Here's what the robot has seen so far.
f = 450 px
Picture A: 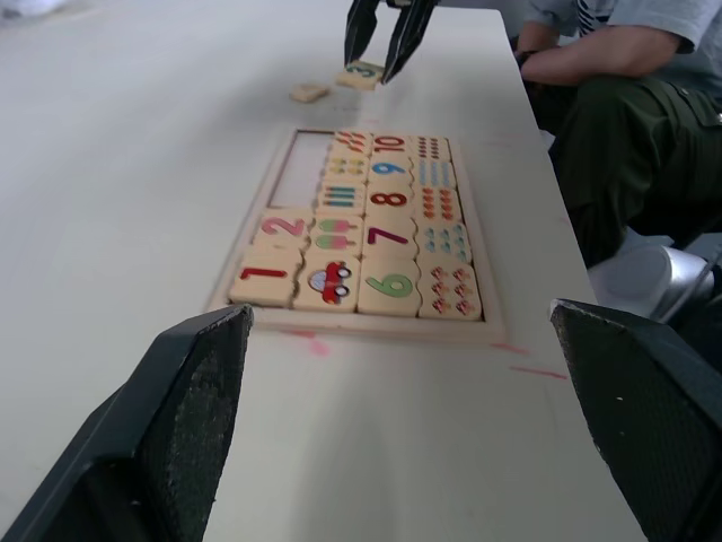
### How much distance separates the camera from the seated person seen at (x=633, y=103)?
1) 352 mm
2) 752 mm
2

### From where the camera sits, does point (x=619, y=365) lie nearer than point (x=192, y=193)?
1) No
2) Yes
2

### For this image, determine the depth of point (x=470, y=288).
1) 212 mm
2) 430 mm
1

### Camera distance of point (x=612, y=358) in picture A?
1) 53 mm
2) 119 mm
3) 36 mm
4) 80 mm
4

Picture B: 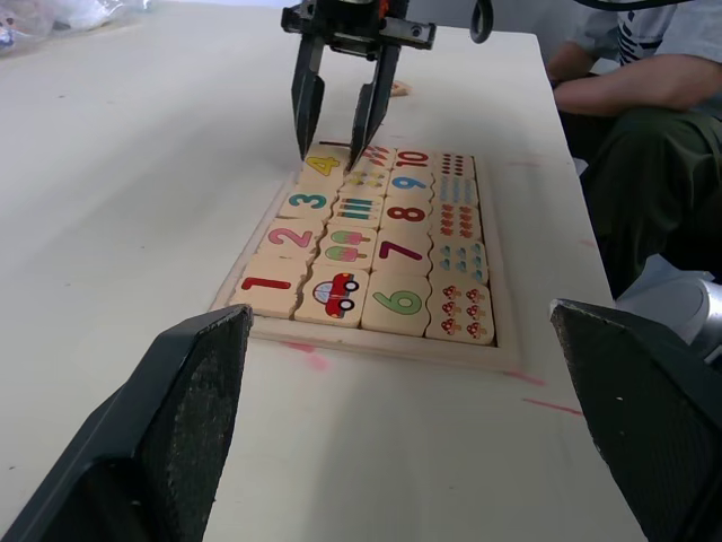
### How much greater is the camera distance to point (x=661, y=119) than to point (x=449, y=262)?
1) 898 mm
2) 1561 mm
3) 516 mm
3

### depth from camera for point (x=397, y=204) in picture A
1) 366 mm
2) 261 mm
2

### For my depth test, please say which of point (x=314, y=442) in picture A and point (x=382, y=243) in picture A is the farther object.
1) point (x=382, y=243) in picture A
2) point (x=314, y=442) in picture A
1

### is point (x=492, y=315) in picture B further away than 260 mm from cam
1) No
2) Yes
1

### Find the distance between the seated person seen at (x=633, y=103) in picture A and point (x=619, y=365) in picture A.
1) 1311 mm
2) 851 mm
2

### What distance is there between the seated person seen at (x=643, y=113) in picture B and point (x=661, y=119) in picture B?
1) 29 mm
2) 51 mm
2

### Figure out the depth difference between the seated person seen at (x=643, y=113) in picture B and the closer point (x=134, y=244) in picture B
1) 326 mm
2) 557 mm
2

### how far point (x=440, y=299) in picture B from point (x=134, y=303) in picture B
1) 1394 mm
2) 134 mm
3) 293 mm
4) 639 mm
2

